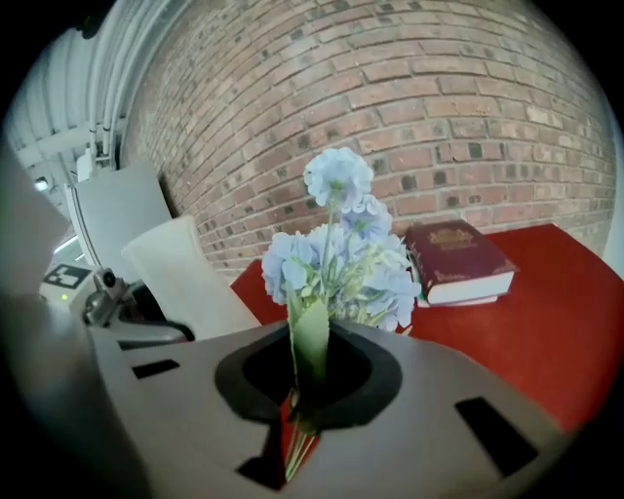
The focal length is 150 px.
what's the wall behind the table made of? It's a brick wall.
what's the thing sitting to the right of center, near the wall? a thick dark red book
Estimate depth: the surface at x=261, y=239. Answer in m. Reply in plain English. Looking through the camera, the surface at x=261, y=239 is about 0.584 m away.
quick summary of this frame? A wrist or gripper camera view of pale blue artificial-looking flowers in front of a red tabletop with a thick book on it, next to a brick wall.
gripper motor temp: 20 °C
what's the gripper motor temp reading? 20 °C
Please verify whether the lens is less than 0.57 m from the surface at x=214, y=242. no
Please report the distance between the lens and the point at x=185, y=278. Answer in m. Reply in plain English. As far as I can tell, the point at x=185, y=278 is 0.102 m from the camera.
